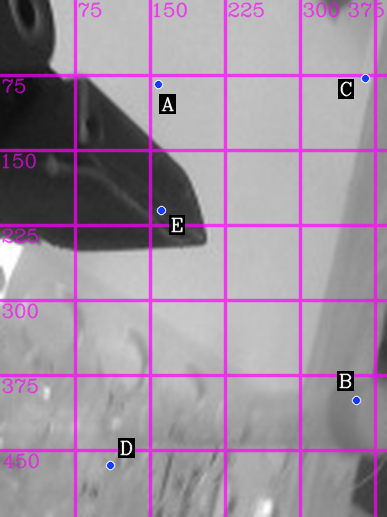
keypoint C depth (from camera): 45.2 centimeters
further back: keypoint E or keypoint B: Keypoint B
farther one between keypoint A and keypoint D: Keypoint A
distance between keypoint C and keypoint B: 33.4 centimeters
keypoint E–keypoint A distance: 23.4 centimeters
